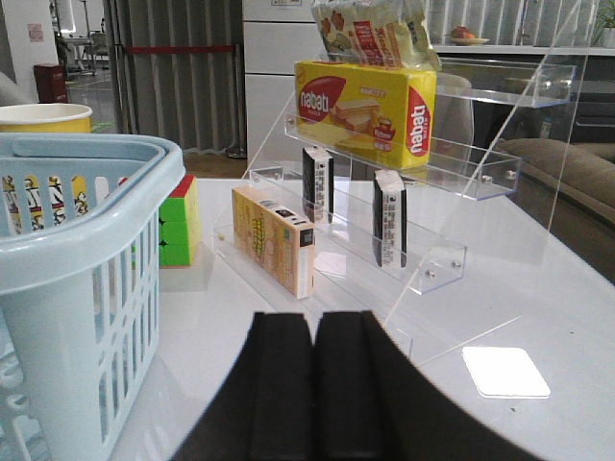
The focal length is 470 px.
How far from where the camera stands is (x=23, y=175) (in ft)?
1.284

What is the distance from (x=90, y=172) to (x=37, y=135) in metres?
0.052

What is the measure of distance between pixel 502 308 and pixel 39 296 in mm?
442

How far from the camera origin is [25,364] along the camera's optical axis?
0.762 feet

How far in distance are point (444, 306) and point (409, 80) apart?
0.778 ft

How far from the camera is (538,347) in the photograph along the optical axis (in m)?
0.444

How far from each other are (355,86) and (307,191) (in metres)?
0.120

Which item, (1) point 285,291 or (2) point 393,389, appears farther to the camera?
(1) point 285,291

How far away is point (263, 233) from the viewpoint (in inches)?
20.97

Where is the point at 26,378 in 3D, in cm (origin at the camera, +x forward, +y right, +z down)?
(23.7, -13.8, 7.9)

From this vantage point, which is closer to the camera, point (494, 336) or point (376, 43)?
point (494, 336)

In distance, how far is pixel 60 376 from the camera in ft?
0.803

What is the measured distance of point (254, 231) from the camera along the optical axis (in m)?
0.551

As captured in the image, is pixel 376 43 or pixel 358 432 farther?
pixel 376 43

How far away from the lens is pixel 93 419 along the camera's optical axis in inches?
10.87

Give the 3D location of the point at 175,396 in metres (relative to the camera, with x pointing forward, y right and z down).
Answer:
(0.375, -0.102, 0.139)

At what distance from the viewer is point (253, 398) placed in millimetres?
83

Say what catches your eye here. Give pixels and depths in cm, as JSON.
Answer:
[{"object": "yellowish carton", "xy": [274, 241], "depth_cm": 51.3}, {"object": "yellow-and-red box", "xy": [365, 109], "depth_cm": 48.3}, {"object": "coloured cube", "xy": [178, 221], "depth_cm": 54.7}]
